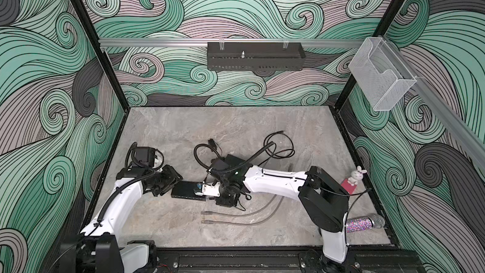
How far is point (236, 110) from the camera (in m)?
1.244
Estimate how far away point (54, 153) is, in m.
0.756
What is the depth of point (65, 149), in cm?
81.1
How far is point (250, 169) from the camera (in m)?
0.646
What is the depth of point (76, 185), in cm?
86.5
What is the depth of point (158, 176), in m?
0.728
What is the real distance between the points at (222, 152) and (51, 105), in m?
0.665
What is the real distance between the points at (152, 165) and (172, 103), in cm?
61.5
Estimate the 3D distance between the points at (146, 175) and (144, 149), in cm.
10.0
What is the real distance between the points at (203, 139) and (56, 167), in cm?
58.9
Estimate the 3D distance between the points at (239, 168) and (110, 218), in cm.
35.9
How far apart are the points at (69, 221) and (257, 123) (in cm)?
90.4
